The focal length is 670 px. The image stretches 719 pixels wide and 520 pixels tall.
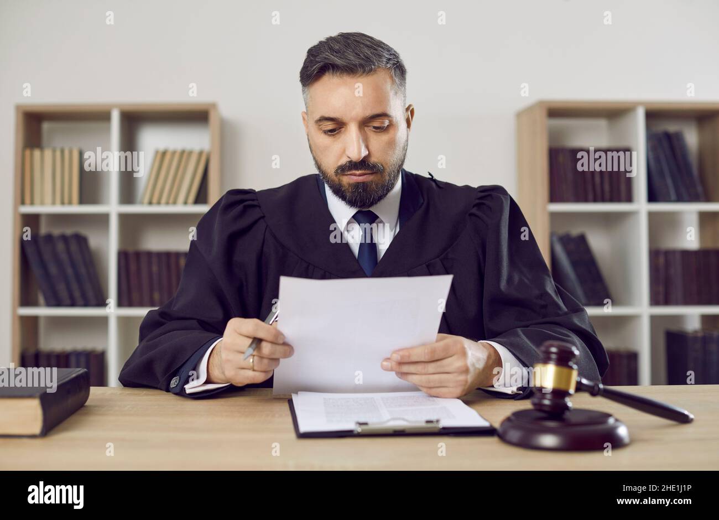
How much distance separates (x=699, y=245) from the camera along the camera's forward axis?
3965 mm

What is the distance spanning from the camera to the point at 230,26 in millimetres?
3877

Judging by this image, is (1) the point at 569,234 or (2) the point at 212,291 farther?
(1) the point at 569,234

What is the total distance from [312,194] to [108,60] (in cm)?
245

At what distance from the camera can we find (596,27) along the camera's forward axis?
157 inches

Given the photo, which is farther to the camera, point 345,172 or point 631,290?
point 631,290

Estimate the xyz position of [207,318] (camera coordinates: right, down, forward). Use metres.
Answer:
(-0.41, 0.16, 1.79)

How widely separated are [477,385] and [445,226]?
71cm

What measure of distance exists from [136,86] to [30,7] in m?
0.77

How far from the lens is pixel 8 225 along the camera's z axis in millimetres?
3869

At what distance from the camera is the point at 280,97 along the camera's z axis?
3.87m

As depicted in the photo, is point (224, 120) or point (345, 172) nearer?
point (345, 172)

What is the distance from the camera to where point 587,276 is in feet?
12.0

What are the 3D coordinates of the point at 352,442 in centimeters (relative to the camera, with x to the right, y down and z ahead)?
(-1, 28, 101)

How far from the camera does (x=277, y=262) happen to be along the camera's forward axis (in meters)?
1.92

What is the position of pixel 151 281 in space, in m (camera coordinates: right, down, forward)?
(-1.11, 0.11, 3.54)

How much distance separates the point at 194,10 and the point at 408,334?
10.6 feet

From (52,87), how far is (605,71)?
3267mm

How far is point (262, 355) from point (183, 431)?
0.73 feet

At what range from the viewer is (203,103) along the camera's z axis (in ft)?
11.5

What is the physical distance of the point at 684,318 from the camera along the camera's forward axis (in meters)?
4.02
